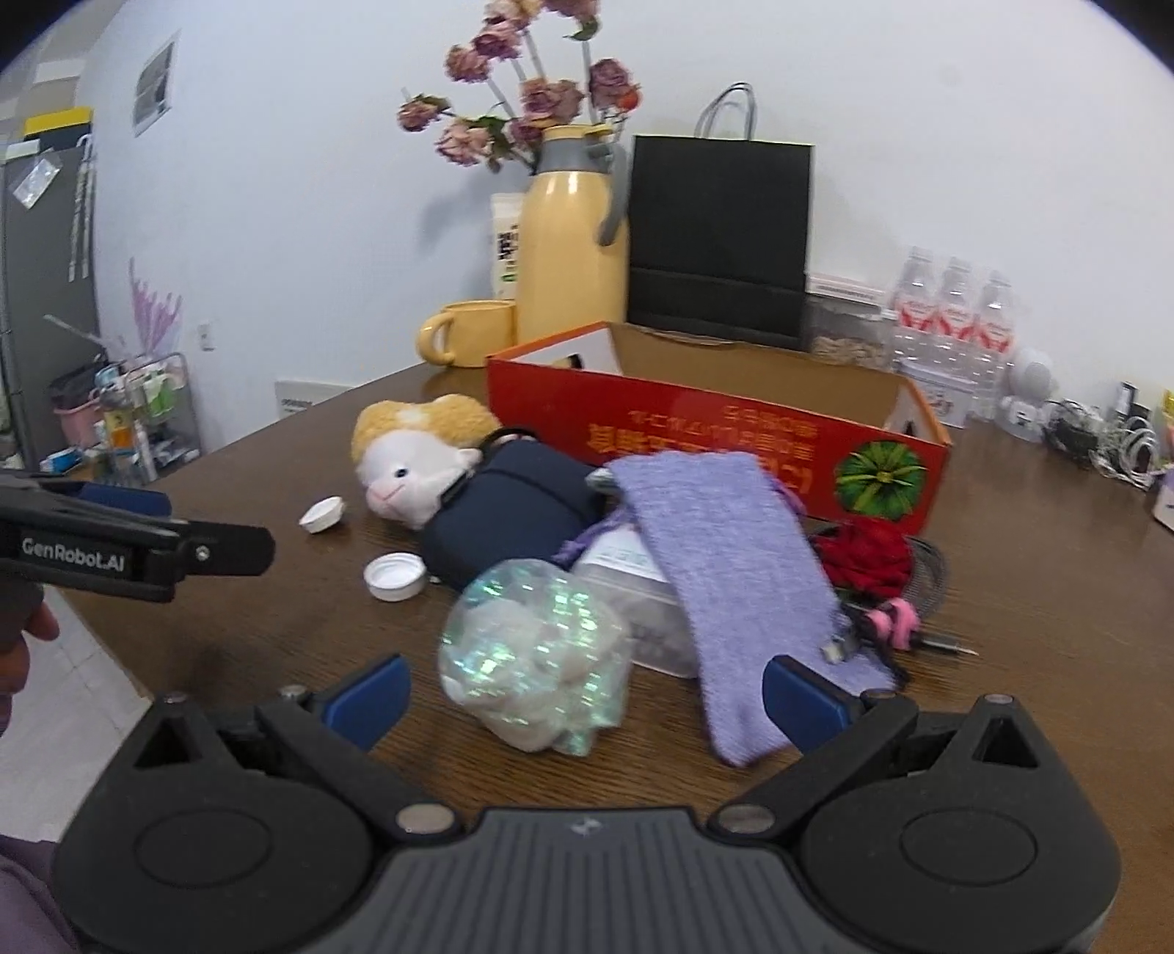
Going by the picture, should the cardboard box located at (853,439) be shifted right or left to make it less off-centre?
left
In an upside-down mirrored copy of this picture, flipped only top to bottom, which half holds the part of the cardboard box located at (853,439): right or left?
right
